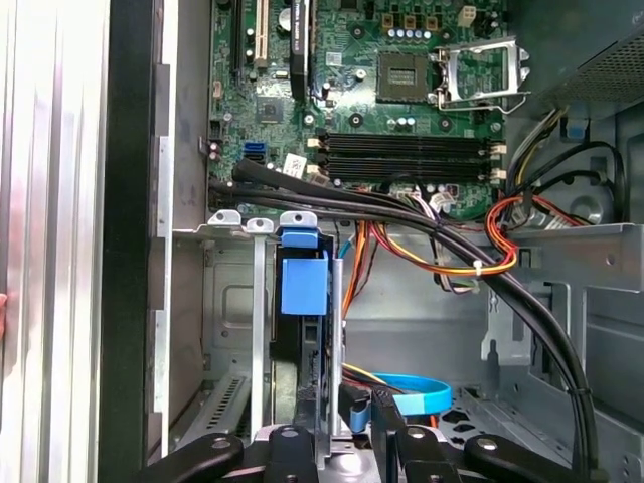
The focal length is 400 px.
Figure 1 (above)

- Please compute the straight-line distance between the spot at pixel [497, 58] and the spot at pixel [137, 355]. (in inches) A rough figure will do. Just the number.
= 14
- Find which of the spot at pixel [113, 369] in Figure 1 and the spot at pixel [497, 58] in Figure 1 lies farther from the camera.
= spot at pixel [497, 58] in Figure 1
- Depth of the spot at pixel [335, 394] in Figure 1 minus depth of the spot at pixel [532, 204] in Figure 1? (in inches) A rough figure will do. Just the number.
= -5
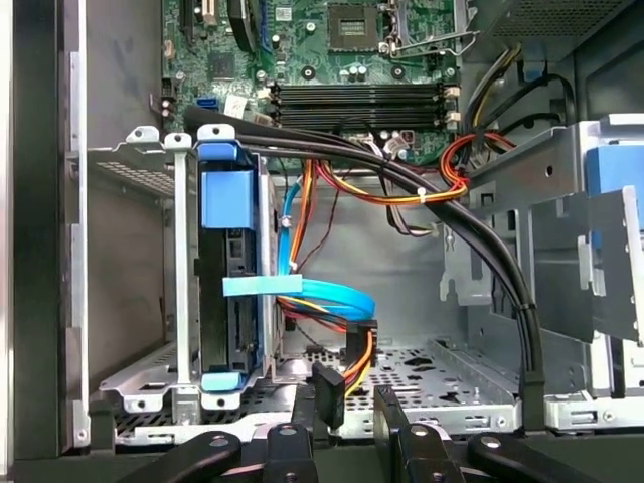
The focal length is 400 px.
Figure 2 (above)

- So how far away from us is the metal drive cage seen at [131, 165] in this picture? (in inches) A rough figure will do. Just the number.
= 8
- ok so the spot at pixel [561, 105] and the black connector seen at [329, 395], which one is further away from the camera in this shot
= spot at pixel [561, 105]
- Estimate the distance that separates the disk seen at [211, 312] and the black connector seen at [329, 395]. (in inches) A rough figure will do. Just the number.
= 3
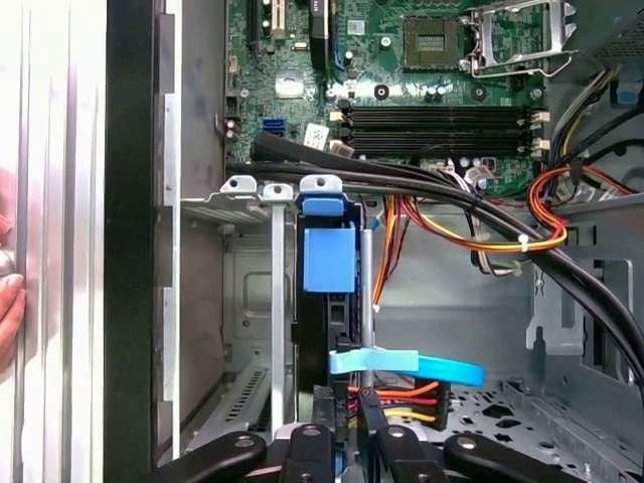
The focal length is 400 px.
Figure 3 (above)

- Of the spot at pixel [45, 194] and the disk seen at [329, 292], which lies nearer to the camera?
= disk seen at [329, 292]
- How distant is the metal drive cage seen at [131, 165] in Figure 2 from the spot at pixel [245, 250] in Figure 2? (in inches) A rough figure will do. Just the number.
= 3
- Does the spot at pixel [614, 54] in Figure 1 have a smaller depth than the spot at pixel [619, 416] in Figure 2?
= no
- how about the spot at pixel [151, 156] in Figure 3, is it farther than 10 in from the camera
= no
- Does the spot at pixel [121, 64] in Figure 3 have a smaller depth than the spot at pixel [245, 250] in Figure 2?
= yes
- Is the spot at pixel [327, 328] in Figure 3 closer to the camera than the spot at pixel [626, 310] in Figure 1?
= yes
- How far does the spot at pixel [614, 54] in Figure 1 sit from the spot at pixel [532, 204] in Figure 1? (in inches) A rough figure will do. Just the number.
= 4
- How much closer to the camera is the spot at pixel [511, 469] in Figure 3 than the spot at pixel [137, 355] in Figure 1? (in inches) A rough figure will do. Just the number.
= 3
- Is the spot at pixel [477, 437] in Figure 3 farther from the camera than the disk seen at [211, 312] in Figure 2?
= no
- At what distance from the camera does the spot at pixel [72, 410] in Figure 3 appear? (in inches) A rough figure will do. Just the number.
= 13
